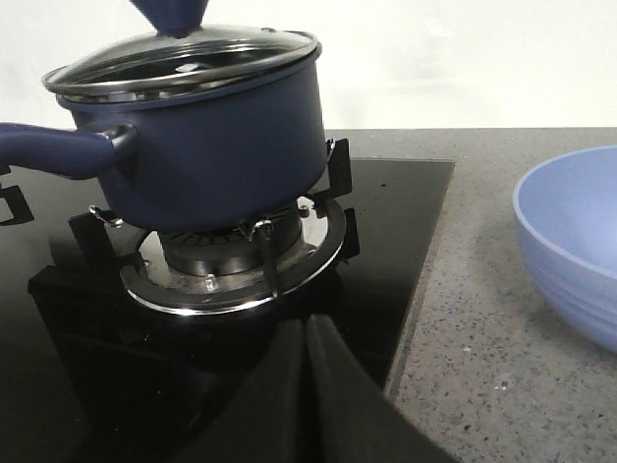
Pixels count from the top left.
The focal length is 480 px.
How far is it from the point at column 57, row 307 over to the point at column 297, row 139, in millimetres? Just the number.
216

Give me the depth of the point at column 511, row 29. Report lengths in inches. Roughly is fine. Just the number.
19

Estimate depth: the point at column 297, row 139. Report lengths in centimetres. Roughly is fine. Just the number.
29

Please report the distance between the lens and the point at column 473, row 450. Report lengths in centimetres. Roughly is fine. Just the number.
22

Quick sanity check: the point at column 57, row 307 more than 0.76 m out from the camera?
No

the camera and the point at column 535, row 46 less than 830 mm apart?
Yes

